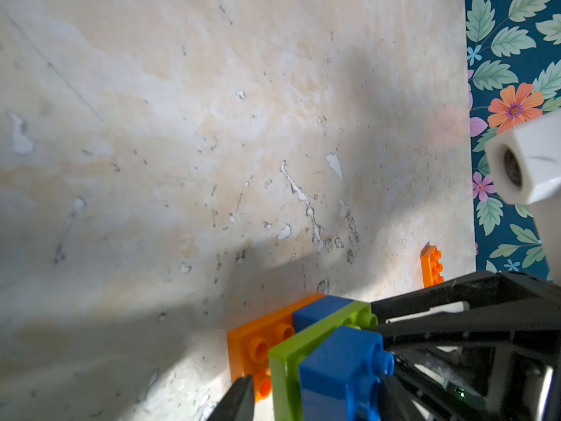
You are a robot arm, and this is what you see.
If the wrist camera were aimed at the orange brick at (430, 256), which way should it pan to aim at the block at (251, 339), right or left?
A: left B: right

A: left

To find the orange brick at (430, 256) in a copy of this photo flipped top-to-bottom, should you look on the right or left?
A: right B: left

A: right

With fake shallow focus locked on the nearest part of the scene, which of the orange brick at (430, 256) or the block at (251, 339) would look softer?
A: the orange brick B: the block

A: the orange brick

